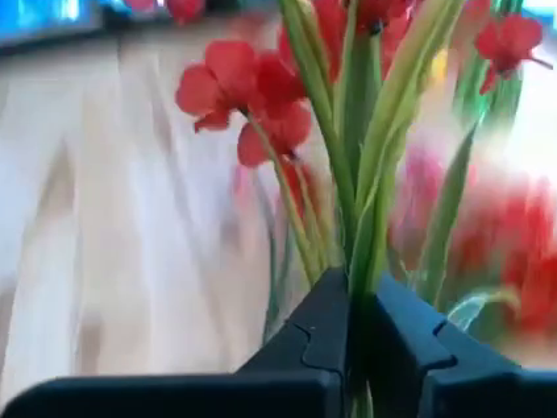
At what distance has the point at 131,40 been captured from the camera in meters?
0.641

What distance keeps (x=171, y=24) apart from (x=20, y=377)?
1.819ft

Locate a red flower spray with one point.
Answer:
[343, 132]

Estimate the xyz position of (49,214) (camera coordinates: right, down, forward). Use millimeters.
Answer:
(-190, 5, 376)

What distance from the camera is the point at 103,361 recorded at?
0.876 feet

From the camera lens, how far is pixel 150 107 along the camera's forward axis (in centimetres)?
49.0

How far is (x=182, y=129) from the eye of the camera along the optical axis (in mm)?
448

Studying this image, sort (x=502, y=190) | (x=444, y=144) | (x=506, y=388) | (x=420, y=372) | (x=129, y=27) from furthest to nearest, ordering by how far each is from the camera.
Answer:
(x=129, y=27) → (x=444, y=144) → (x=502, y=190) → (x=420, y=372) → (x=506, y=388)

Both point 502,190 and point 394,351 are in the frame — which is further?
point 502,190

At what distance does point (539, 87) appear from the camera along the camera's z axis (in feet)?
1.402

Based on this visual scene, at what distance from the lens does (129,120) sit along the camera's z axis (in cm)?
47.3

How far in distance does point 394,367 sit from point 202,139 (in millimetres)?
386

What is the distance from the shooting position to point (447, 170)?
1.116 ft

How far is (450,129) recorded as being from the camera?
381 millimetres

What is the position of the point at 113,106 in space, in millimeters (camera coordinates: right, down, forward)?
(-184, -116, 502)

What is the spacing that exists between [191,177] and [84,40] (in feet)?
1.296

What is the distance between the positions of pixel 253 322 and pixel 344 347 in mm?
214

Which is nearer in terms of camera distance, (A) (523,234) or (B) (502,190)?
(A) (523,234)
